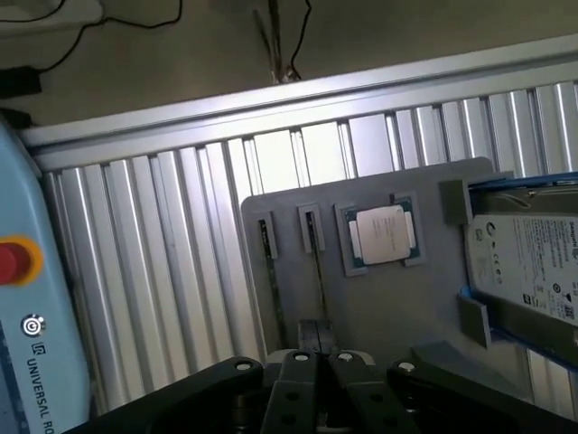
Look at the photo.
Which is more close to camera, the gray tray at (396, 307) or the spot at (259, 393)? Answer in JSON.
Answer:
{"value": "spot at (259, 393)"}
How far away from the viewer does the spot at (85, 146) sit, in centimetres? No need to be exact. Answer in JSON.
Answer:
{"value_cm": 30}
How much distance separates the camera from the spot at (236, 26), in centimetres? No need to be exact. Answer in JSON.
Answer:
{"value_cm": 114}
Of the hard drive at (528, 263) and the slatted table at (162, 270), which sits deeper in the scene? Answer in JSON.
Answer:
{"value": "slatted table"}
